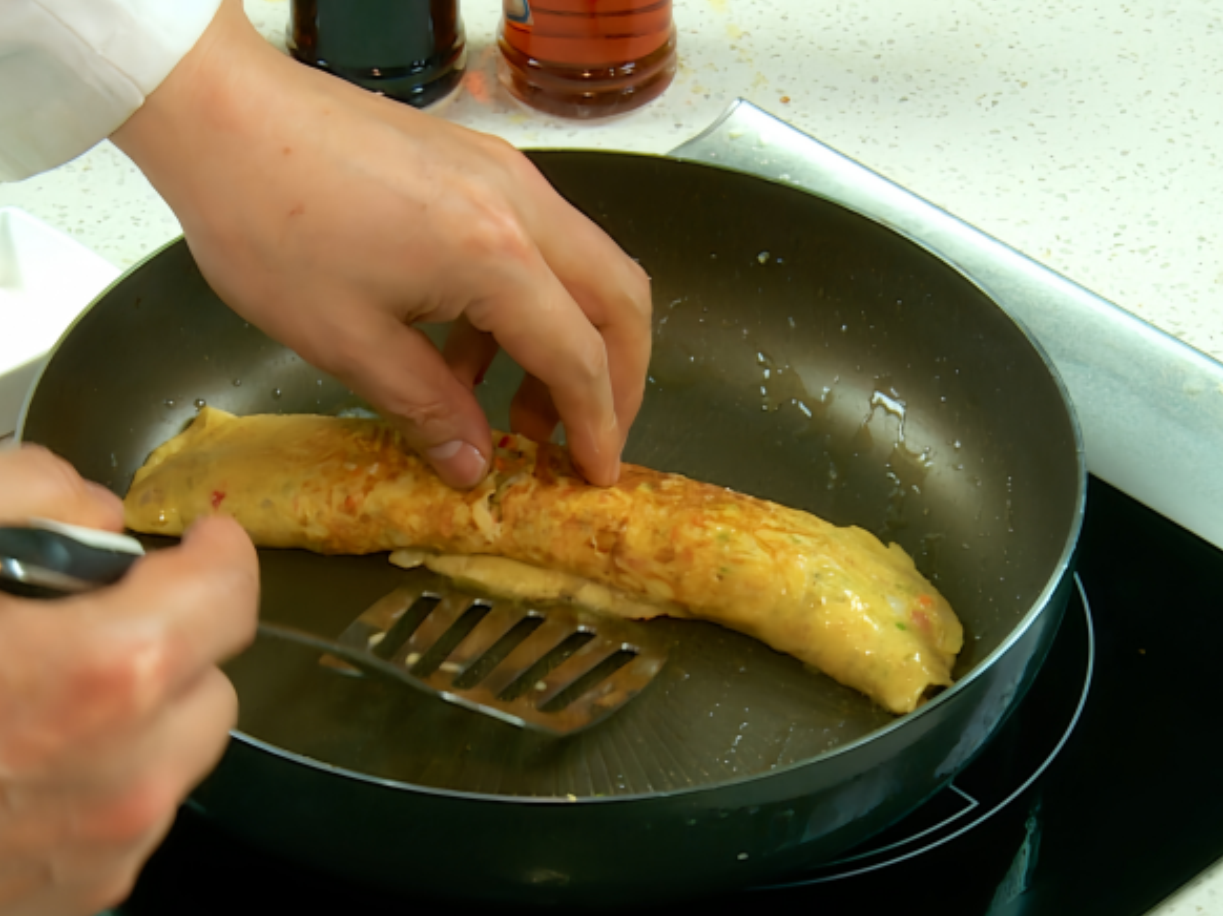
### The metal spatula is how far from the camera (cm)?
51.6 centimeters

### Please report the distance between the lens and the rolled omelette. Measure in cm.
55.2 centimeters

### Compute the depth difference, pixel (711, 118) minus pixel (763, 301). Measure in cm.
11.3 centimeters

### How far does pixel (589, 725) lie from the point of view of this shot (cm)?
49.9 centimeters

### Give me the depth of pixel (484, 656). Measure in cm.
51.7 centimeters

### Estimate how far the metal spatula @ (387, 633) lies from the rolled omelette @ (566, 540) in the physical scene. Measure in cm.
6.4 centimeters

